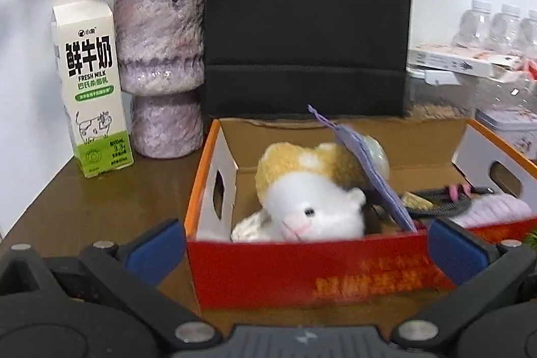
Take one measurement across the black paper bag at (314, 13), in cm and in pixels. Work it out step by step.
Actual size ≈ 24.9 cm
Edges: (205, 9), (409, 18)
Size in pixels = √((409 - 205)² + (18 - 9)²) = 204 px
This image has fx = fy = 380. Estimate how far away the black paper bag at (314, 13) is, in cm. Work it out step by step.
Distance from the camera = focal length × actual size / size in pixels = 380 × 24.9 / 204 = 46.4 cm
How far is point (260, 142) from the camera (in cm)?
45.0
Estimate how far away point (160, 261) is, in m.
0.116
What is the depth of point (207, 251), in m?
0.231
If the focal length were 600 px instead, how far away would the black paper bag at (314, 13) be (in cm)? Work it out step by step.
Distance from the camera = focal length × actual size / size in pixels = 600 × 24.9 / 204 = 73.2 cm
